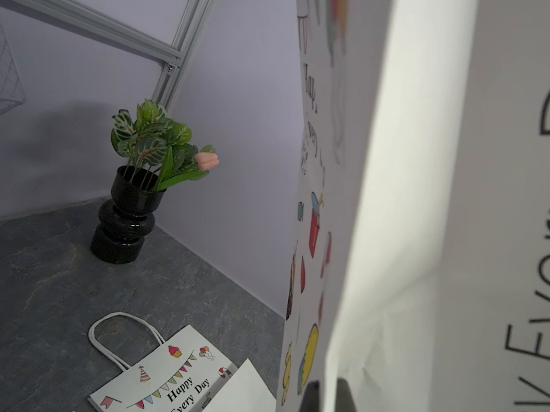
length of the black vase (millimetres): 196
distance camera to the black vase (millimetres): 599
